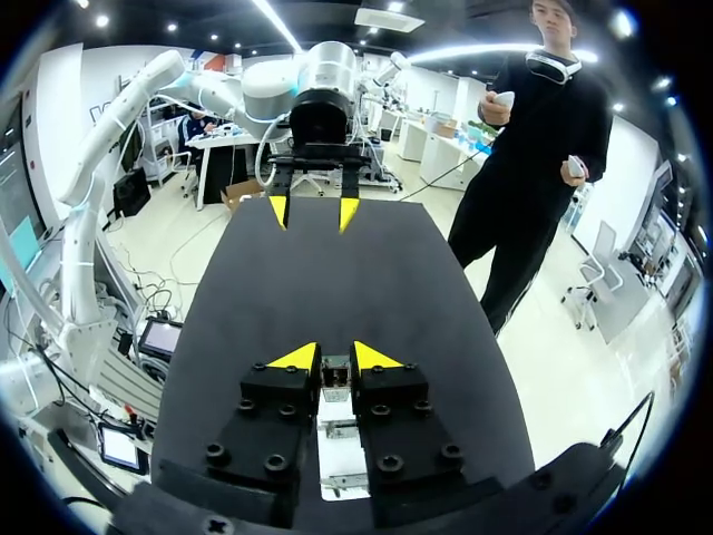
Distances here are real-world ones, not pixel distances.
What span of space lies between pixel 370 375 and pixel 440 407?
34.7 centimetres

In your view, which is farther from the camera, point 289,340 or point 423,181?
point 423,181

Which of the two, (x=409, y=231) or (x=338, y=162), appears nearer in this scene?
(x=338, y=162)

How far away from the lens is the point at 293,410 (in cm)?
7.1

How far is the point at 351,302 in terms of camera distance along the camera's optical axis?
492 millimetres

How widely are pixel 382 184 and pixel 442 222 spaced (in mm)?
835

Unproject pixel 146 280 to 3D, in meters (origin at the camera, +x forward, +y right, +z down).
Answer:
(1.384, -1.562, 0.161)

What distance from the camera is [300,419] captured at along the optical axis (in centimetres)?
6.8

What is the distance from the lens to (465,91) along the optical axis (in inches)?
185.98

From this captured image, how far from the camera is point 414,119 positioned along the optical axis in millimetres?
3557

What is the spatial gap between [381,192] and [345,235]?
7.192 feet

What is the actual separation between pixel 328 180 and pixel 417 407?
2799 mm

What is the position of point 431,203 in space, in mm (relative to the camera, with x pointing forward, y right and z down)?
(2638, 1064, -682)

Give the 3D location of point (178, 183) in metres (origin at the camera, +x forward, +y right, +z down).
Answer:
(2.641, -2.350, -1.100)

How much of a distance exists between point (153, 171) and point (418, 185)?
12.839ft

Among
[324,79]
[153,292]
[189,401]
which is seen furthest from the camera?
[153,292]

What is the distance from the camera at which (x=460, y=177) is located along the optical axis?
2995mm

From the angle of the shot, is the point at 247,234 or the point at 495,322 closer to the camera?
the point at 247,234

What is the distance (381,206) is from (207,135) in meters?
2.087

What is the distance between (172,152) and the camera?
2.727m

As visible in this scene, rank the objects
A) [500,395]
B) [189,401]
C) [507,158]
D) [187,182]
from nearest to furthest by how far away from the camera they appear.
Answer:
[189,401], [500,395], [507,158], [187,182]

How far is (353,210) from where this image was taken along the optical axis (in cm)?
26.1

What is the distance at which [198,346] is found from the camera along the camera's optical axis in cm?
37.3
